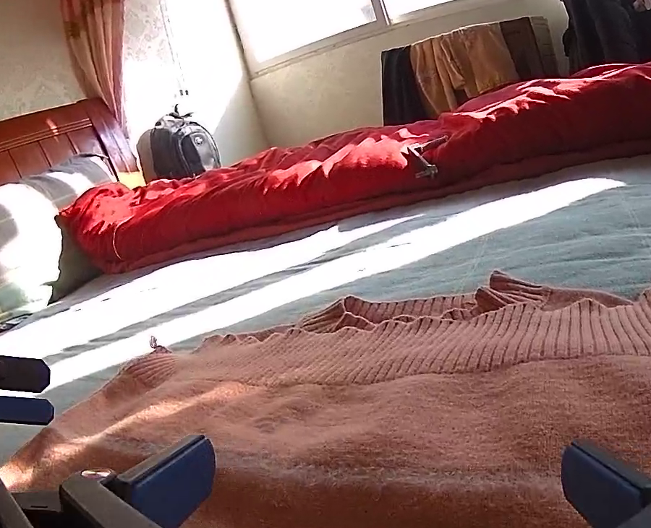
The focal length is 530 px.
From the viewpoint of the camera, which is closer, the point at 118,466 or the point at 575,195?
the point at 118,466

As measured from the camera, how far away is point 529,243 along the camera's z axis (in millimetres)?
492

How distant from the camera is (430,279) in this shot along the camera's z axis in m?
0.483

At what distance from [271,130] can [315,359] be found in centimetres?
274.4

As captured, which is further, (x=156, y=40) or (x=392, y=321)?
(x=156, y=40)

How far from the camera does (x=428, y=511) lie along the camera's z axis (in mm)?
177

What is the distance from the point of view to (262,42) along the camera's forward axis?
9.255 feet

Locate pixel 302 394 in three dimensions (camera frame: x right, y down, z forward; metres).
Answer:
(-0.013, 0.073, 0.296)

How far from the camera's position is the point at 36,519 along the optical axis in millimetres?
78

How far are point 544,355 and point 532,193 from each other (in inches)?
19.34

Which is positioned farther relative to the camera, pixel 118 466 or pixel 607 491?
pixel 118 466

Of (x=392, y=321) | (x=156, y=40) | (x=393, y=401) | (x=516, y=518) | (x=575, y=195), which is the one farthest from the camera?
(x=156, y=40)

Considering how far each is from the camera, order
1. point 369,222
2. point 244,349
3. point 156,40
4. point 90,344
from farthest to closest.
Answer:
1. point 156,40
2. point 369,222
3. point 90,344
4. point 244,349

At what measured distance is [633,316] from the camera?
0.865 feet

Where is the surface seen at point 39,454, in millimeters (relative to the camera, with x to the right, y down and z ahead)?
(-207, 128, 326)

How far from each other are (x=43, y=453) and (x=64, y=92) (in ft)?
5.770

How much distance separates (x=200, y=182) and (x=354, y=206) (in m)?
0.558

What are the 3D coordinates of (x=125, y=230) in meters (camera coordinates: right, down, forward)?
(-0.499, -0.091, 1.280)

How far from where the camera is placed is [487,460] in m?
0.188

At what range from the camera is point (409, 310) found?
0.405m

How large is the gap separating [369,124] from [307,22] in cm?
67.0

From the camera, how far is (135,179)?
6.169ft

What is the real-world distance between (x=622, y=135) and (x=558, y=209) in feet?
0.969
